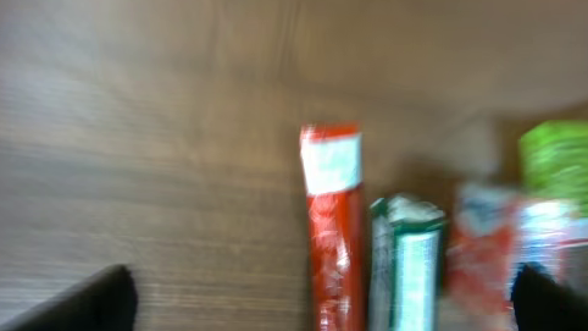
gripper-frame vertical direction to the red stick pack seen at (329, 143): down
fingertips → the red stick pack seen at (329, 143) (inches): 5
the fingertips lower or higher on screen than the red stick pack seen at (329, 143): lower
